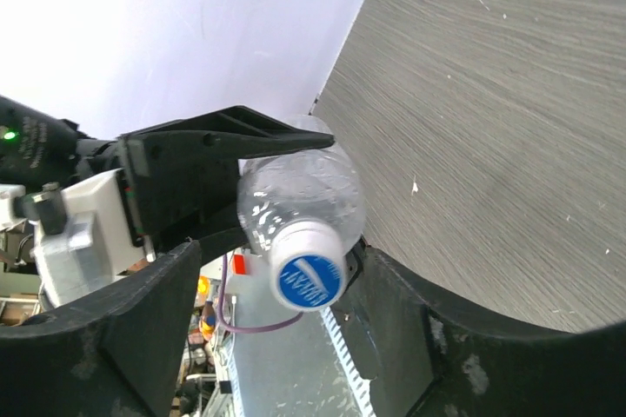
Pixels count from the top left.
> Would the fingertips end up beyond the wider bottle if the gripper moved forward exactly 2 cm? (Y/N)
N
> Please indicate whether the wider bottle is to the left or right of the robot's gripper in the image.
right
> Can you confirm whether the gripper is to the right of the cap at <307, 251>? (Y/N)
N
